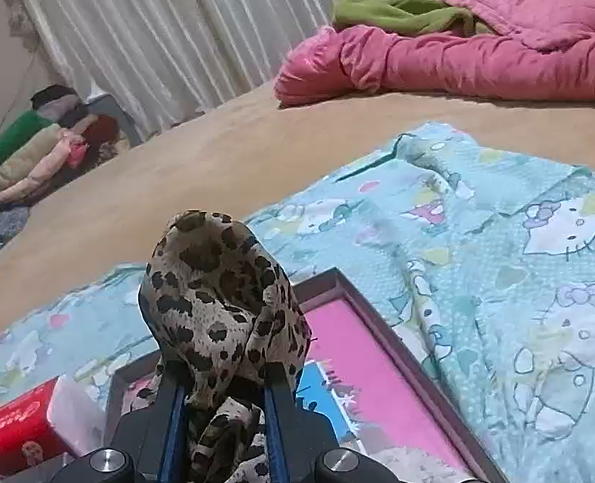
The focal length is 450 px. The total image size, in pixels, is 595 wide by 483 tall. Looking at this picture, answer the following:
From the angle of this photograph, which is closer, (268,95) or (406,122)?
(406,122)

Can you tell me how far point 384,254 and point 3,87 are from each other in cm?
287.4

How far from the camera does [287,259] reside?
50.3 centimetres

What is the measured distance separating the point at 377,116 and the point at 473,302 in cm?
58.6

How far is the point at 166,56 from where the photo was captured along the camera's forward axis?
2.604 meters

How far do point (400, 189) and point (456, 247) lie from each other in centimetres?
19.0

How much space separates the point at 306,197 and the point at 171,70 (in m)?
2.410

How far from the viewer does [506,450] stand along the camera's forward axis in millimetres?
212

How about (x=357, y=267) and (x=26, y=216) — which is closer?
(x=357, y=267)

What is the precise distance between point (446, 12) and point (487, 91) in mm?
327

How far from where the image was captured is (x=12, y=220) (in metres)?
1.433

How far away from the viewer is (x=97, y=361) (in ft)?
1.538

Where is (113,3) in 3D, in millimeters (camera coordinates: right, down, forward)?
(-1100, -1529, 2360)

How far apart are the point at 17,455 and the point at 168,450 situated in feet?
0.873

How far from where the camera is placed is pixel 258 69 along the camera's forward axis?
2.839 m

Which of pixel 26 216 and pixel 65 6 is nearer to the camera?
pixel 26 216

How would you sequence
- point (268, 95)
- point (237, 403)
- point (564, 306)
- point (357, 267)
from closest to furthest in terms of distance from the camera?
point (237, 403) < point (564, 306) < point (357, 267) < point (268, 95)

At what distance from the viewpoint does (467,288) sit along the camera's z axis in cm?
33.0

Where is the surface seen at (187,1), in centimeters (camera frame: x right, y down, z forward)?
(-65.5, -155.5, 252.1)

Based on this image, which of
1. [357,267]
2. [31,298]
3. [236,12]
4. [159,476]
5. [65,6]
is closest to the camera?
[159,476]

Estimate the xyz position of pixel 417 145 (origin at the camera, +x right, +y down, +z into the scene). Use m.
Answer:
(0.163, -0.128, 0.579)

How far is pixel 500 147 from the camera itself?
0.534 m

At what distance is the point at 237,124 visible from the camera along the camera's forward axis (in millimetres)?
1282
